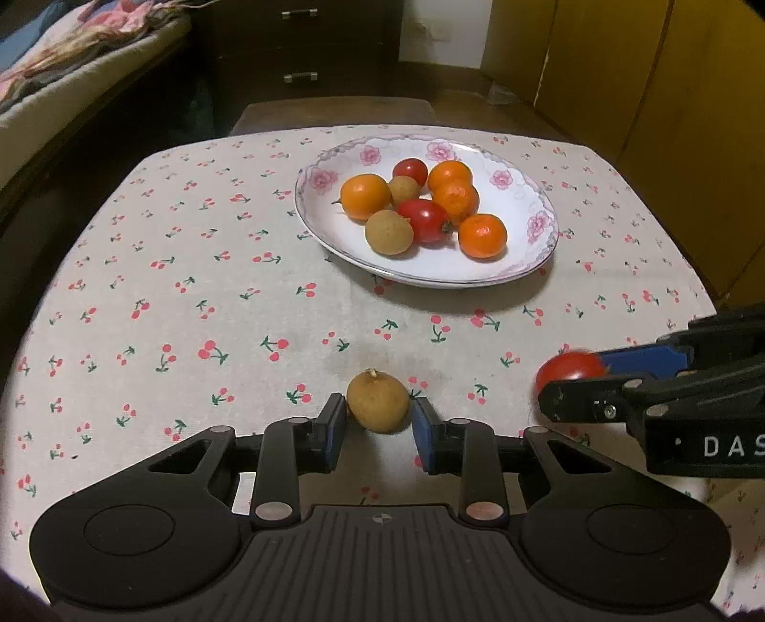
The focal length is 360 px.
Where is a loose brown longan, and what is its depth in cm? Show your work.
Pixel: (378, 402)
Opposite edges: (354, 377), (403, 426)
Apparent size = √((403 − 354)² + (426 − 377)²) = 69 px
Physical size ≈ 3.1 cm
Distance from the camera = focal length × physical size ÷ apparent size = 360 × 3.1 ÷ 69 = 16.2 cm
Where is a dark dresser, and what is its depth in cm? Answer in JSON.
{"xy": [306, 53], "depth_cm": 77.1}
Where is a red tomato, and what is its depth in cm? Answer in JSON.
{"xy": [569, 371], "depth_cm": 14.5}
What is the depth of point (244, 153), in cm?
32.8
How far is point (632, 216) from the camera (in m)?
0.306
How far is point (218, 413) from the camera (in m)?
0.168
